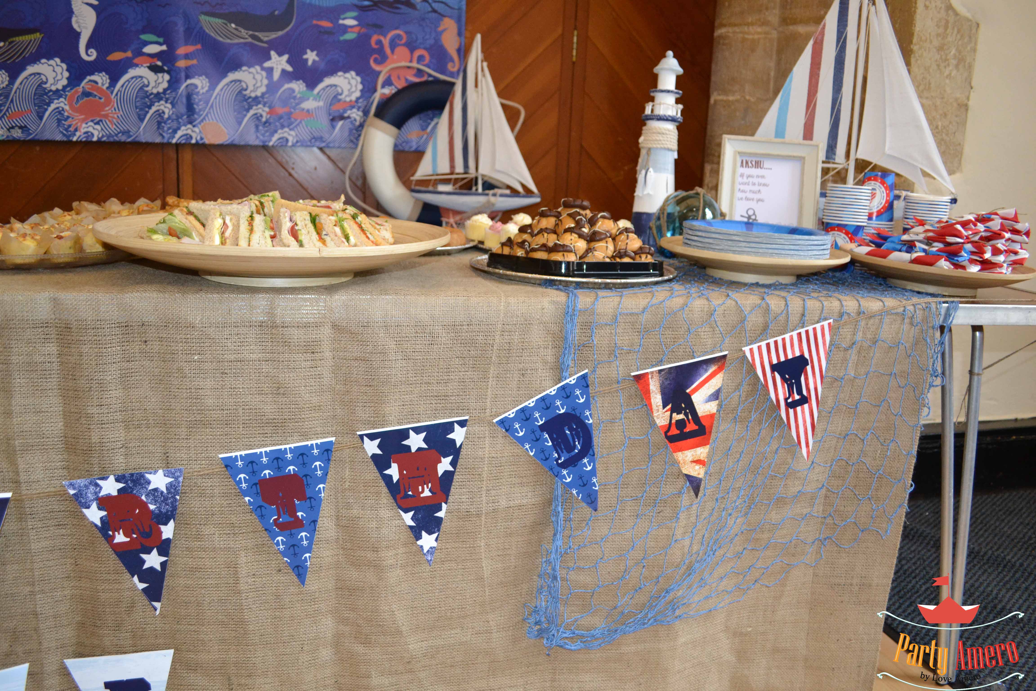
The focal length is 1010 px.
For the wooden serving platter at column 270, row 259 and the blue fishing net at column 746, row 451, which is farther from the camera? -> The blue fishing net, I'd say.
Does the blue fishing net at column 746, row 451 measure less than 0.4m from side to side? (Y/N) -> N
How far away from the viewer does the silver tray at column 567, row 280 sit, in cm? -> Roughly 168.6cm from the viewpoint.
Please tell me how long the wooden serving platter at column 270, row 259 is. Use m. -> I'd say 0.527m.
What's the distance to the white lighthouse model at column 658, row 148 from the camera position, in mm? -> Somewhere near 2040mm.
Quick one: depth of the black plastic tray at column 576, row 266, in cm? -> Close to 169.2cm.
